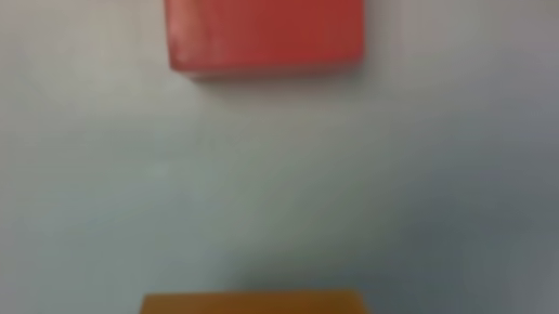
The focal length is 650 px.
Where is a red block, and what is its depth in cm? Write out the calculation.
Pixel: (262, 22)
Edges: (166, 26), (364, 26)
Size in pixels = 364 - 166 = 198 px
Physical size ≈ 4.0 cm
Distance from the camera = focal length · physical size / size in pixels = 650 · 4.0 / 198 = 13.1 cm
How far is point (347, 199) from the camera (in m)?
0.178
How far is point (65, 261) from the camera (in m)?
0.183
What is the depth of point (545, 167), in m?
0.176
